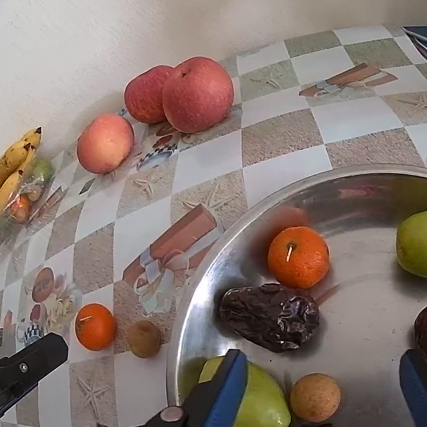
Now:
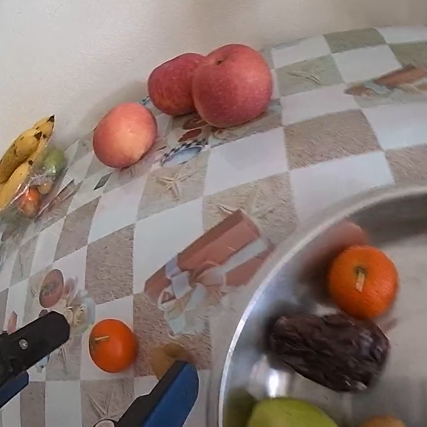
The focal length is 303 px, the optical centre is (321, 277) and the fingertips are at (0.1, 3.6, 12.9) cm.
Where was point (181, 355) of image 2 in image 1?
[151, 330]
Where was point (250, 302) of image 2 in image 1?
[202, 279]
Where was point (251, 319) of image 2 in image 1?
[203, 293]
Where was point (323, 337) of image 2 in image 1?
[259, 303]
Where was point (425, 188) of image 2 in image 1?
[355, 172]
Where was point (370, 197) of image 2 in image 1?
[305, 183]
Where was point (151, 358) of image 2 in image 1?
[128, 336]
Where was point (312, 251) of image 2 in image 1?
[256, 233]
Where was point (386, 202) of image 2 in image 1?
[319, 186]
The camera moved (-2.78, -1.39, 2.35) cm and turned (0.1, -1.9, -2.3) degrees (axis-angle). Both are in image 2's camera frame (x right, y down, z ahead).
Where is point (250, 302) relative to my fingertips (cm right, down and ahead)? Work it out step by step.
Match in image 1: (202, 279)
Lens distortion: too large to triangulate
Depth ≈ 13.8 cm
Right of the camera = (x - centre x) · depth / focal length = (250 - 321) · 13.8 / 303 = -3.2 cm
Down from the camera = (y - centre y) · depth / focal length = (302 - 277) · 13.8 / 303 = 1.1 cm
From the fingertips = (right, down, depth) - fingertips = (-3.2, 1.1, 13.8) - (0.1, 3.6, 12.9) = (-3.3, -2.5, 0.9) cm
Between the fingers? no
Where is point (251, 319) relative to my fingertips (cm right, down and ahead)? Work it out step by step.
Match in image 1: (203, 293)
Lens distortion: too large to triangulate
Depth ≈ 13.8 cm
Right of the camera = (x - centre x) · depth / focal length = (251 - 321) · 13.8 / 303 = -3.2 cm
Down from the camera = (y - centre y) · depth / focal length = (319 - 277) · 13.8 / 303 = 1.9 cm
From the fingertips = (right, down, depth) - fingertips = (-3.2, 1.9, 13.8) - (0.1, 3.6, 12.9) = (-3.3, -1.7, 0.9) cm
Between the fingers? maybe
